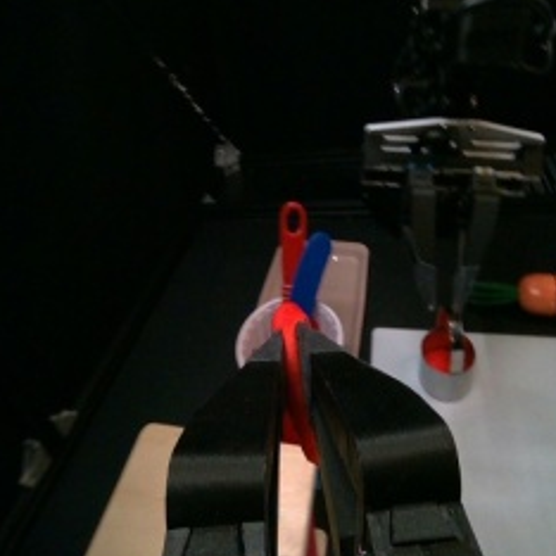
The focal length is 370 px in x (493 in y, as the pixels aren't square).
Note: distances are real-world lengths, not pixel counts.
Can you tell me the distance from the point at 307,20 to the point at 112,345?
567 mm

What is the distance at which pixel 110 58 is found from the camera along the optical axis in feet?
1.830

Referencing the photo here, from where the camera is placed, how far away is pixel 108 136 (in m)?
0.556

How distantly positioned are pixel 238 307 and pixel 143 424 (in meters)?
0.187

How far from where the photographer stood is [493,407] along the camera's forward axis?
15.08 inches

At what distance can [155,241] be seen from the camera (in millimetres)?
662

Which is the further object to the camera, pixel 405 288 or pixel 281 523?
pixel 405 288

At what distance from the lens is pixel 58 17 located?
0.475 meters

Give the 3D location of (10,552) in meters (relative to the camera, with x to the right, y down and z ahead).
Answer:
(-0.293, 0.226, 0.404)

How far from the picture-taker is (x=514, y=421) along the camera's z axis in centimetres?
37.0

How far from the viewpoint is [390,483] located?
7.0cm

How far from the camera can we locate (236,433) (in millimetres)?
78

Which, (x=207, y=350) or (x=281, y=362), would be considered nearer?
(x=281, y=362)

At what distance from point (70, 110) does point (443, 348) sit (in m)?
0.513

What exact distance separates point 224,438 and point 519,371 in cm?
43.3

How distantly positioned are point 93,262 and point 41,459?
8.00 inches

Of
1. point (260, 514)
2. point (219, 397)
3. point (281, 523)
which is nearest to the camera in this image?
point (260, 514)

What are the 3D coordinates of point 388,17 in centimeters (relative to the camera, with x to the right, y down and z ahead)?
(20.4, -36.0, 68.1)

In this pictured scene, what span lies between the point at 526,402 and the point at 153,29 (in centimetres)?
68.4

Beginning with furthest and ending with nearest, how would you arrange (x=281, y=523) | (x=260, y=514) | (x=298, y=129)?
(x=298, y=129) → (x=281, y=523) → (x=260, y=514)

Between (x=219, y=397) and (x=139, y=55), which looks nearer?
(x=219, y=397)

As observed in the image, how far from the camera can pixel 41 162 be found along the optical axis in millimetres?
456

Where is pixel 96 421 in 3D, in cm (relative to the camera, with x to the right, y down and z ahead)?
(-24.8, 14.7, 50.4)
